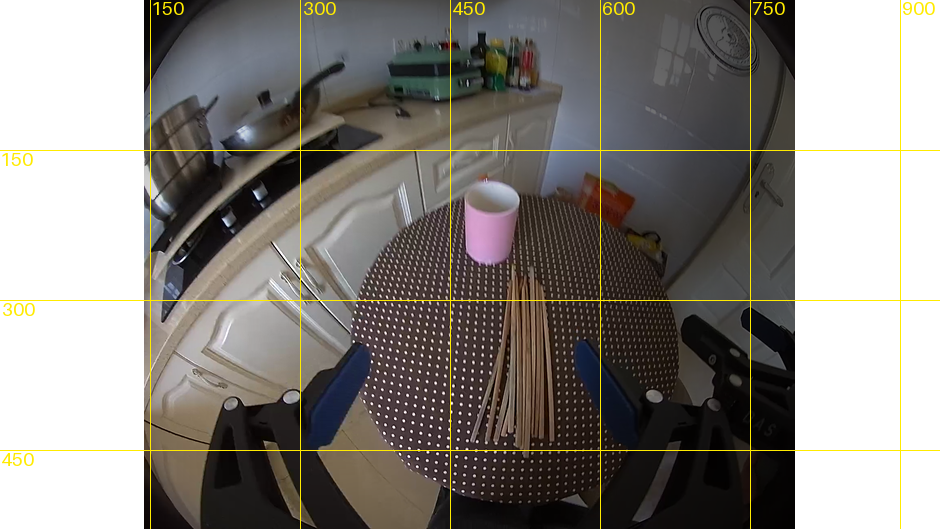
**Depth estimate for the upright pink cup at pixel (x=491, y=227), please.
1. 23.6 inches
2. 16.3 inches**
2.

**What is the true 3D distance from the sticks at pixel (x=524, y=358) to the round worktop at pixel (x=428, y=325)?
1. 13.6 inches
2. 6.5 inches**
2.

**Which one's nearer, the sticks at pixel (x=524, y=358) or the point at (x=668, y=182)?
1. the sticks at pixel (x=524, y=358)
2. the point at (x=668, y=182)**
1.

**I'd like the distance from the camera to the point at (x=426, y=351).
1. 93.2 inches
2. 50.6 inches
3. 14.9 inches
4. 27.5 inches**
3.

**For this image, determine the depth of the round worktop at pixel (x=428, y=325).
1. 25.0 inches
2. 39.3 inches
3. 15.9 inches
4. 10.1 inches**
3.

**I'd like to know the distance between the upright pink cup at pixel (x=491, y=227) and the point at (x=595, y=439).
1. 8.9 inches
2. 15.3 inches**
2.

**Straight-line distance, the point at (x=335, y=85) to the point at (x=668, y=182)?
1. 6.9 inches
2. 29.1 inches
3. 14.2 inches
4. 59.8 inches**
4.

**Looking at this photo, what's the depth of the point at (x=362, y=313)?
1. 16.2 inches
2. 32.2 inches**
1.

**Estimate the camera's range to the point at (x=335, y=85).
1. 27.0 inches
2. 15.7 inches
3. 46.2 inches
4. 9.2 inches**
1.

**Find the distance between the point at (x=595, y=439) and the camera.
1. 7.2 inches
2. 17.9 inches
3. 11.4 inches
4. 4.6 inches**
3.

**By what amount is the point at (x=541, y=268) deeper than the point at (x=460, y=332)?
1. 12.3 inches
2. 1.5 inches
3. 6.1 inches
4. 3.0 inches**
4.

